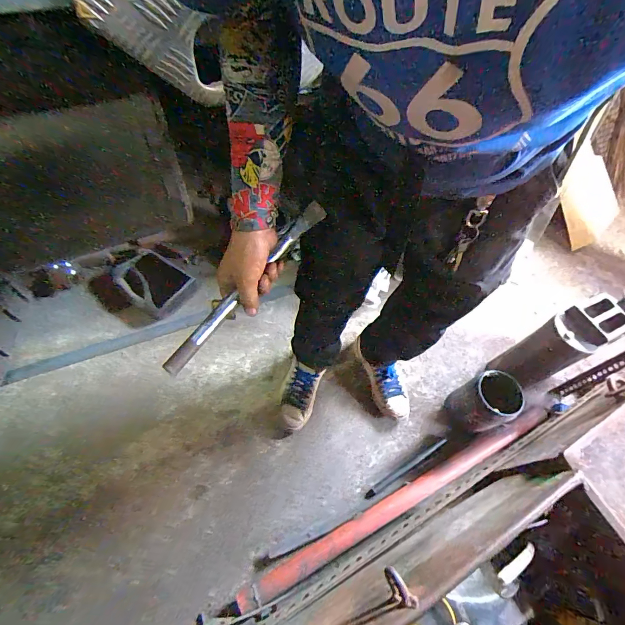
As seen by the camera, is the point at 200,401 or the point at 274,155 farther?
the point at 200,401

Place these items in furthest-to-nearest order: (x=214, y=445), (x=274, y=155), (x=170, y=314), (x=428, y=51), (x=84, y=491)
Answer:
(x=170, y=314) → (x=214, y=445) → (x=84, y=491) → (x=274, y=155) → (x=428, y=51)

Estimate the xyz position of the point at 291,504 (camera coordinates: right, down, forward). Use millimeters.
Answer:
(-59, 529, 955)

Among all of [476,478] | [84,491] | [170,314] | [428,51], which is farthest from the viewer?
[170,314]

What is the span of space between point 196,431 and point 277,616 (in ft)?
2.37

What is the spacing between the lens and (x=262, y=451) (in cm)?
104.4

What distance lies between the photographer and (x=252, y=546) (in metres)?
0.88

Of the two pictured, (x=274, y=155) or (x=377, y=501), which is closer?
(x=274, y=155)

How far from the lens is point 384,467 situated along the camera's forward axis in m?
0.98

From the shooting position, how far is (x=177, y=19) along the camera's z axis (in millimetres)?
446

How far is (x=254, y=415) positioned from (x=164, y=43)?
0.94 metres

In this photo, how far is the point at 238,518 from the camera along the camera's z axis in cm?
96.5

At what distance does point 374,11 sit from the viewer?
7.41 inches

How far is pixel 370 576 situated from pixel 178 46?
0.71 m

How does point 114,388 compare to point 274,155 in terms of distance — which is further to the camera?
point 114,388

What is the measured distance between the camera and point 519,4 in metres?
0.17

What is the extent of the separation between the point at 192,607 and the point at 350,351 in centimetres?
77.9

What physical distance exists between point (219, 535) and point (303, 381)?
461mm

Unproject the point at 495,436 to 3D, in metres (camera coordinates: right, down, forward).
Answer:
(0.548, 0.371, 1.040)

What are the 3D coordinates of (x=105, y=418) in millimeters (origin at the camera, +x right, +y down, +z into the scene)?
(-621, 317, 1042)

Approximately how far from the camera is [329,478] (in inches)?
39.14

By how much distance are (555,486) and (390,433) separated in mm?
708

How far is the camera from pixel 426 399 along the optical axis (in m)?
1.12
